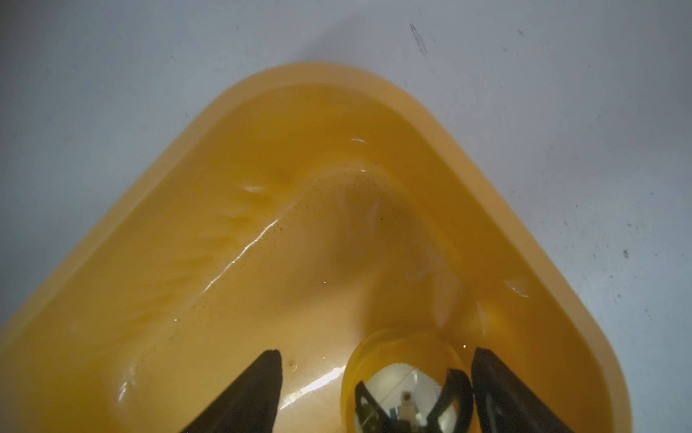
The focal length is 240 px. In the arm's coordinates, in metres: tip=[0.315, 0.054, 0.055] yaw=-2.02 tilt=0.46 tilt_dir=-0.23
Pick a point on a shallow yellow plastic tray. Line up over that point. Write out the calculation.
Shallow yellow plastic tray: at (313, 224)
Going straight down, the gripper lands at: (373, 318)
Offset right in the image ≈ -0.034 m
Offset up in the image ≈ 0.049 m
Image right, in the arm's axes = (cos(yaw), sin(yaw)) = (cos(-2.02), sin(-2.02)) = (-0.434, -0.901)
Image up, in the arm's axes = (-sin(yaw), cos(yaw)) = (0.901, -0.434)
Move = offset right * image right + offset up * image up = -0.034 * (-0.434, -0.901) + 0.049 * (0.901, -0.434) = (0.059, 0.009) m
Target = tip + move = (0.315, 0.054) + (0.059, 0.009) = (0.374, 0.063) m
Distance to move = sqrt(0.059^2 + 0.009^2) = 0.060 m
Lined up to begin with (within 0.02 m)? 0.060 >= 0.02, so no
